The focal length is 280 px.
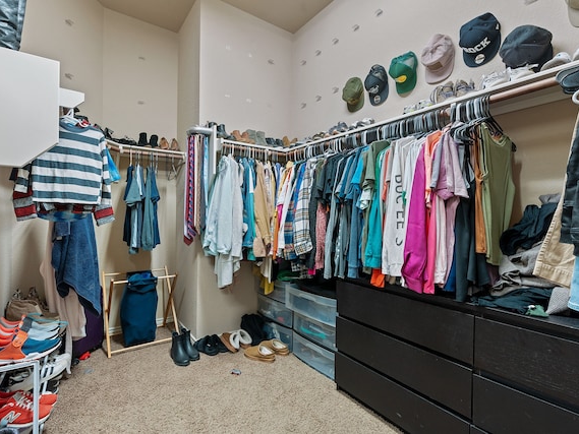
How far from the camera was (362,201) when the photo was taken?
1.64 m

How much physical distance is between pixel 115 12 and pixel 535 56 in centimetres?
352

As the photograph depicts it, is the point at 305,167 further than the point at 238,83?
No

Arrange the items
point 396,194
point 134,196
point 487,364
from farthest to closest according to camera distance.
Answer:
point 134,196 → point 396,194 → point 487,364

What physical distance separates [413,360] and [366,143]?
130 centimetres

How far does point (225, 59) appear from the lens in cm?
275

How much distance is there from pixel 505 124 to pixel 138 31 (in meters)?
3.42

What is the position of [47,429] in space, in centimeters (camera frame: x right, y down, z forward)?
(-128, 113, 151)

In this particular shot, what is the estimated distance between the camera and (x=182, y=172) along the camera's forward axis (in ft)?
9.40

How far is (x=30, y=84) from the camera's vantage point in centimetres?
127

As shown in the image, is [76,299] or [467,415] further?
[76,299]

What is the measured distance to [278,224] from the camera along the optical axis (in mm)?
2307

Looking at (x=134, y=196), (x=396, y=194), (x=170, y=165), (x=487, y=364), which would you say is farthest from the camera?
(x=170, y=165)

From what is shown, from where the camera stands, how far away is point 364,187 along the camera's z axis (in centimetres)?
165

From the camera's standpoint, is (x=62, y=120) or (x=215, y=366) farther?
(x=215, y=366)

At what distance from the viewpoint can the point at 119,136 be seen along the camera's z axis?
2.88 meters

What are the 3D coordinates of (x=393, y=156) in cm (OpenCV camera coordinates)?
(57, -34, 157)

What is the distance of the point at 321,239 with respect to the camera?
1.95 meters

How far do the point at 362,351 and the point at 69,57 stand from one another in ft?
10.6

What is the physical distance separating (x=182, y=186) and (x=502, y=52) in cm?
259

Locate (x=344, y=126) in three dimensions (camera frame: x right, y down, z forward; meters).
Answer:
(0.44, -0.73, 2.29)

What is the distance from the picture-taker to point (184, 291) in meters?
2.84

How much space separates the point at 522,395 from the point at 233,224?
6.39 ft
